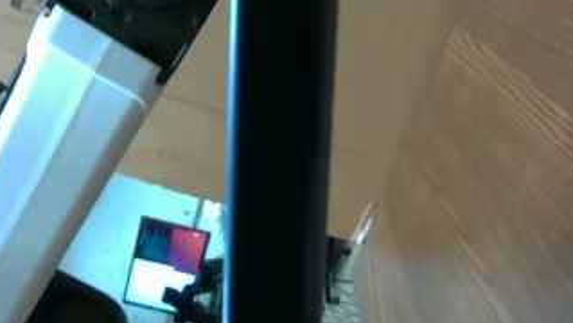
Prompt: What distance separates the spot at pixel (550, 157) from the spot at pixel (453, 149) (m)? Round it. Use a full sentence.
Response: Measured in 3D, the distance from the spot at pixel (550, 157) to the spot at pixel (453, 149) is 0.20 m.

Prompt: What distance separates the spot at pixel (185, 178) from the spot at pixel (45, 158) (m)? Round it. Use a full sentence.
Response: Measured in 3D, the distance from the spot at pixel (185, 178) to the spot at pixel (45, 158) is 0.64 m.

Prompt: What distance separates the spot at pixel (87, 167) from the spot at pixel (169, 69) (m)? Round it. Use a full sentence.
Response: Measured in 3D, the distance from the spot at pixel (87, 167) to the spot at pixel (169, 69) is 0.06 m.

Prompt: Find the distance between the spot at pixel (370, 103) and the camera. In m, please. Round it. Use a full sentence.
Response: Measured from the camera, the spot at pixel (370, 103) is 0.88 m away.

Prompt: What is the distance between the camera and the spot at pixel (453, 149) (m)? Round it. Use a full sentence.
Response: The spot at pixel (453, 149) has a depth from the camera of 0.70 m.

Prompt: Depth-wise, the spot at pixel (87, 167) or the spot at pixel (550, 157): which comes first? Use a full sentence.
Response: Comparing the spot at pixel (87, 167) with the spot at pixel (550, 157), the nearer to the camera is the spot at pixel (87, 167).

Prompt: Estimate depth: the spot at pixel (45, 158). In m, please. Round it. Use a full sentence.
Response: The distance from the camera to the spot at pixel (45, 158) comes out to 0.25 m.

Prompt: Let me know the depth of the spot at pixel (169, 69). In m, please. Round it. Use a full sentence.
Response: The camera is separated from the spot at pixel (169, 69) by 0.24 m.

